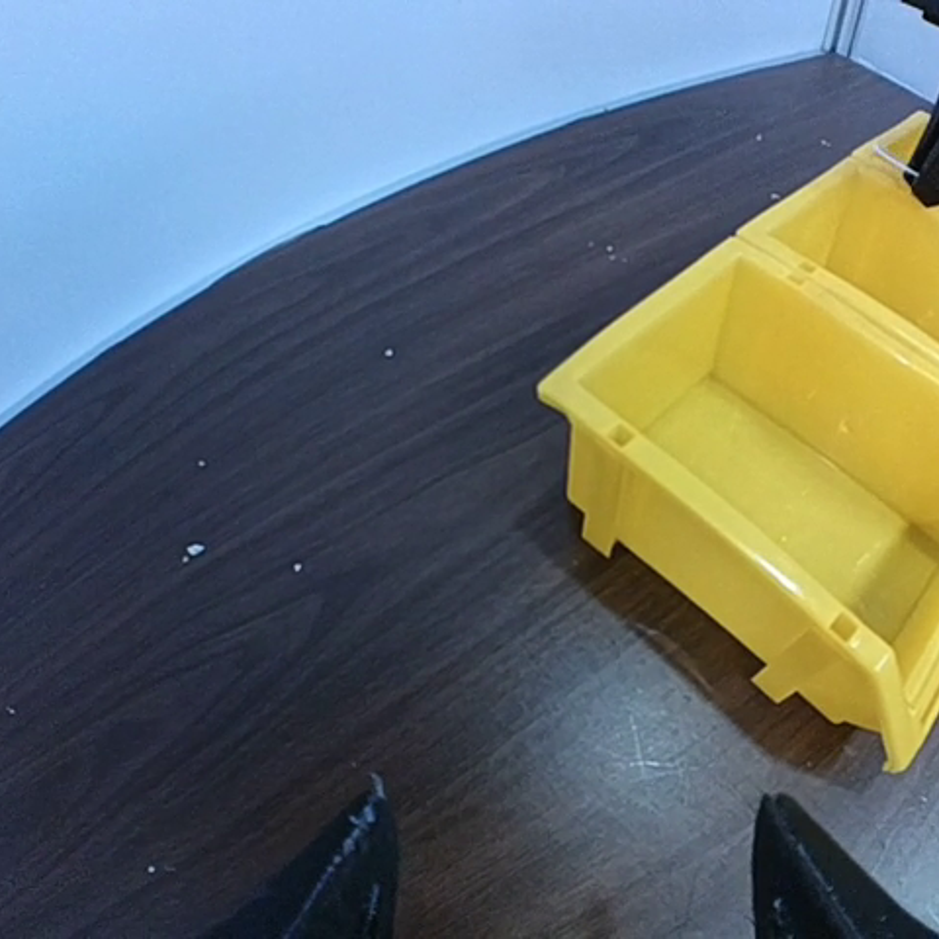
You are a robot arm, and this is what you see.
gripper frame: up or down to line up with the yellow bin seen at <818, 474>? It's down.
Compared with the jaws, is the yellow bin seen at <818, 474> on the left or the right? Right!
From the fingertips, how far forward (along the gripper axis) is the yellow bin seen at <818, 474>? 20.3 cm ahead.
